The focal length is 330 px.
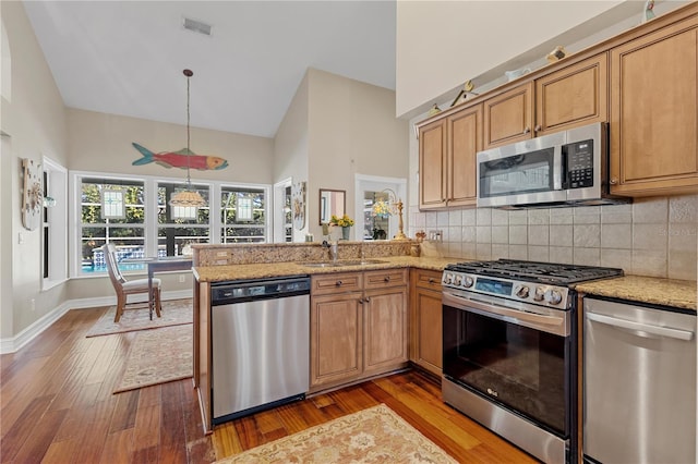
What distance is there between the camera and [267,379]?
2.18 meters

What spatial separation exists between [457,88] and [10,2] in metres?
4.61

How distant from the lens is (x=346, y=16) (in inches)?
169

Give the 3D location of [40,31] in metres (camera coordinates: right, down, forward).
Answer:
(-3.76, -2.46, 3.99)

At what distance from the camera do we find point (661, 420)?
1362mm

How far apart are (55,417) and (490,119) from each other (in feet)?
12.0

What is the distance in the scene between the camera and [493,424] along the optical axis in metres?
1.97

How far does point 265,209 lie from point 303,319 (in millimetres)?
4834

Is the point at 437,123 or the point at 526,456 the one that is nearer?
the point at 526,456

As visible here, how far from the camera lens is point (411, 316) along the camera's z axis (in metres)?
2.76

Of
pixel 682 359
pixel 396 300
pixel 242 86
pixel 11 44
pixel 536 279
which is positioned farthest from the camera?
pixel 242 86

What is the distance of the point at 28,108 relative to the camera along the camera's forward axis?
3.78 metres

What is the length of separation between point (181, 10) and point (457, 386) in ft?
16.2

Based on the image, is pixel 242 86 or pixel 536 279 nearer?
pixel 536 279

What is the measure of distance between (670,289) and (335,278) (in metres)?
1.85

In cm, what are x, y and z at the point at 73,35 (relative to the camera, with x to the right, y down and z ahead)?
(-347, -248, 412)

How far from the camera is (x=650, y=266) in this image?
1.93 m

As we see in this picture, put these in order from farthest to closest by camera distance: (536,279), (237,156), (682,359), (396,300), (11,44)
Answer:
(237,156)
(11,44)
(396,300)
(536,279)
(682,359)

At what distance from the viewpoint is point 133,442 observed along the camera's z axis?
190 centimetres

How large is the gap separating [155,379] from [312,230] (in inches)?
118

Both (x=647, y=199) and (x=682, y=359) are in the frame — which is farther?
(x=647, y=199)

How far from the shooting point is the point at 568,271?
6.45 ft

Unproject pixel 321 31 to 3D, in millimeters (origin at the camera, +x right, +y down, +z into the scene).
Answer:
(-382, -2764, 4488)
